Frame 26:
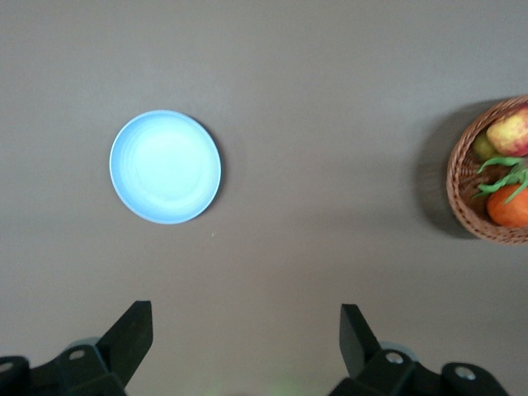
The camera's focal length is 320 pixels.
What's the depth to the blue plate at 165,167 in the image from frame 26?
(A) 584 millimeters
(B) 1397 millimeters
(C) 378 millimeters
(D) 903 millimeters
A
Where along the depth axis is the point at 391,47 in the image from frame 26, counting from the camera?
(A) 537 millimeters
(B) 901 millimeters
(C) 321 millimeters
A
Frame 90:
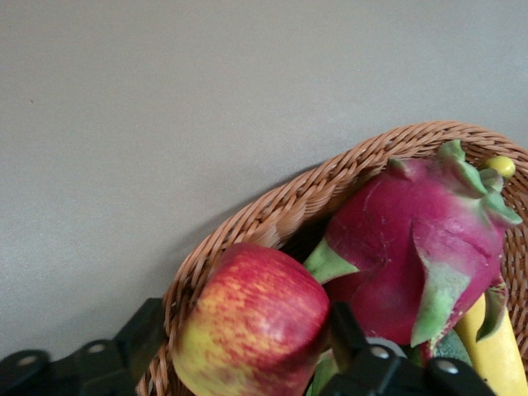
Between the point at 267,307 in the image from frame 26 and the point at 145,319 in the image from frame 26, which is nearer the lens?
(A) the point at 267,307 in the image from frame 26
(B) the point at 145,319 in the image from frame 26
B
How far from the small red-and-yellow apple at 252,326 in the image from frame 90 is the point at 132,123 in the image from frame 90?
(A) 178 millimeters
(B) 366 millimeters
A
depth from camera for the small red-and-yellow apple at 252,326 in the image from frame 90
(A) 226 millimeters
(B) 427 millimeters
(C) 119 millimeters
C
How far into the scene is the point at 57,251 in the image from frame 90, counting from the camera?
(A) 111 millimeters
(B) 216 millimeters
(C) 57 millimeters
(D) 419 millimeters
B
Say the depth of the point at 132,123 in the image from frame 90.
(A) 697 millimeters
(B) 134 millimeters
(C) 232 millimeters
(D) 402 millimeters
C
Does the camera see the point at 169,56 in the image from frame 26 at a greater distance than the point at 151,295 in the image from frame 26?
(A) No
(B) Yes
A
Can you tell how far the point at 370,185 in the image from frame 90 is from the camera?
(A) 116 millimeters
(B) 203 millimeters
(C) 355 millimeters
B
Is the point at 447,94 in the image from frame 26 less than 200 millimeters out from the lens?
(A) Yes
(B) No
B
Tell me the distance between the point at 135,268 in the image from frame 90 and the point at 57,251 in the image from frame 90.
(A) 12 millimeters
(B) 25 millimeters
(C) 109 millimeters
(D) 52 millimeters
D
